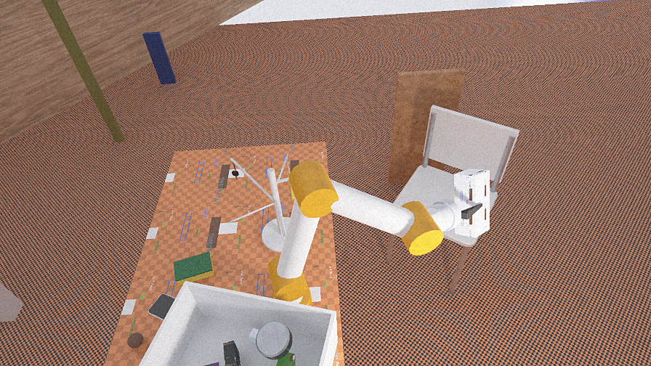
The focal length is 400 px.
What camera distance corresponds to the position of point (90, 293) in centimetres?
230.1

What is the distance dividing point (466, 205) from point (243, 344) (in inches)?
28.05

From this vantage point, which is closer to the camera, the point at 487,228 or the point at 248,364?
the point at 248,364

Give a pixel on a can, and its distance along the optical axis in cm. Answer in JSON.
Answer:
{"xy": [274, 340], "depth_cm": 96.5}

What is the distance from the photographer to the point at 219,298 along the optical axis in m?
1.051

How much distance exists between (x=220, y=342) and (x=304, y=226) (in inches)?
17.73

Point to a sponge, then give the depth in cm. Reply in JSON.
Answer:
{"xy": [193, 268], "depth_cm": 123.5}

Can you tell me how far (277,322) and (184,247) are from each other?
50.7cm

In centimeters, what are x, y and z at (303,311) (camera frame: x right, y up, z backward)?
(-5.4, -31.6, -99.1)

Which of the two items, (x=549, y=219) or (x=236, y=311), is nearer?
(x=236, y=311)

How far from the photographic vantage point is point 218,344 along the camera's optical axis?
1.093 meters

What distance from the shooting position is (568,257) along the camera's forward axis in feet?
7.663

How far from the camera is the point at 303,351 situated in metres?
1.070

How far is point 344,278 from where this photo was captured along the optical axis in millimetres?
2299

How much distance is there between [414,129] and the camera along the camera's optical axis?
248.8cm

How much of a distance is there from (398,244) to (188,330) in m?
1.592

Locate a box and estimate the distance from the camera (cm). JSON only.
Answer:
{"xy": [471, 196], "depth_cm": 109.2}

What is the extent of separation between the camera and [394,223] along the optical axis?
2.955ft

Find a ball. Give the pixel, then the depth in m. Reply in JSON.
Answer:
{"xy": [135, 340], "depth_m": 1.077}

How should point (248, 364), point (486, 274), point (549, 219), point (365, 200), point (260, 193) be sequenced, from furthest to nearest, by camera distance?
point (549, 219) > point (486, 274) > point (260, 193) > point (248, 364) > point (365, 200)

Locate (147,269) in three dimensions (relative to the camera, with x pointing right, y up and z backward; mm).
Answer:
(-562, -275, -1277)
